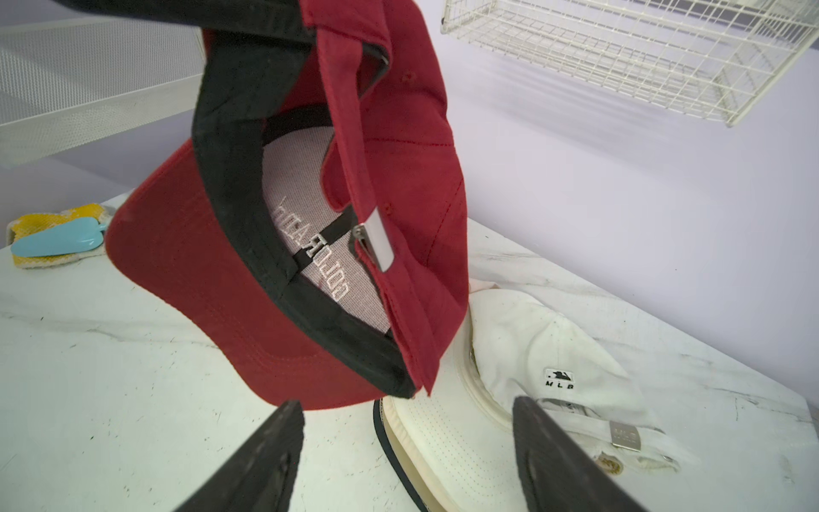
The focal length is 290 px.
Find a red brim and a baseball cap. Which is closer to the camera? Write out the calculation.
Red brim: at (169, 248), depth ≈ 14.3 cm
Baseball cap: at (518, 350), depth ≈ 35.2 cm
Depths: 14.3 < 35.2
Answer: red brim
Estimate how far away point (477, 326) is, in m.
0.304
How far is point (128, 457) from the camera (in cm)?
29.5
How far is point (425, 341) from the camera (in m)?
0.153
